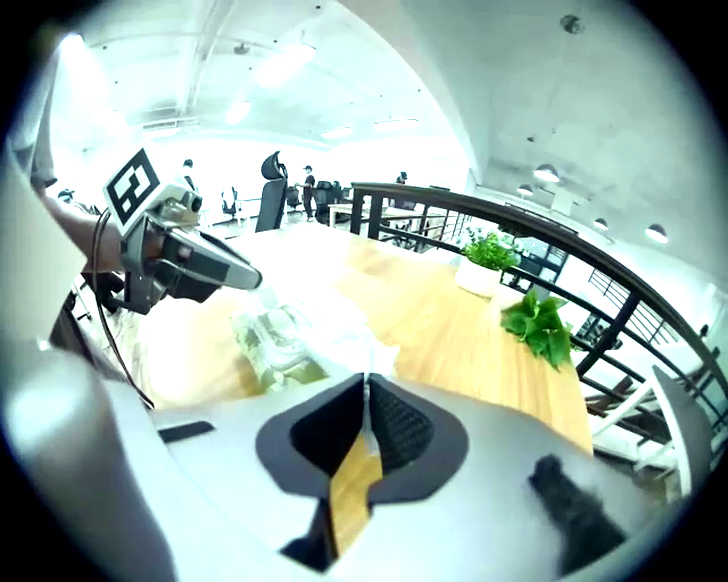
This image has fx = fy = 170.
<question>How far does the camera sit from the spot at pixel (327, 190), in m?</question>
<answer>approx. 3.235 meters</answer>
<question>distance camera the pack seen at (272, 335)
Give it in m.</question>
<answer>approx. 0.163 meters</answer>
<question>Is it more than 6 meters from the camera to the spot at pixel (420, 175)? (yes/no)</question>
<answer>no</answer>
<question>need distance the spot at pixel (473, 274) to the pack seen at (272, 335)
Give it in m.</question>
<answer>approx. 0.481 meters</answer>
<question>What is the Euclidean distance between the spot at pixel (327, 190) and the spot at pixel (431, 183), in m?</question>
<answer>approx. 3.070 meters</answer>
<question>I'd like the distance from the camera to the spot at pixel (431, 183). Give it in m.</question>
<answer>approx. 4.320 meters</answer>
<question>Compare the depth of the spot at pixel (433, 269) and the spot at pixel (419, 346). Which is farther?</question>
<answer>the spot at pixel (433, 269)</answer>
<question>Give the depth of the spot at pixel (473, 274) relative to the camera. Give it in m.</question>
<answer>approx. 0.427 meters</answer>
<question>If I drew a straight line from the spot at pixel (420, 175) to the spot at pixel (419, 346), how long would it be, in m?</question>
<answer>approx. 5.519 meters</answer>
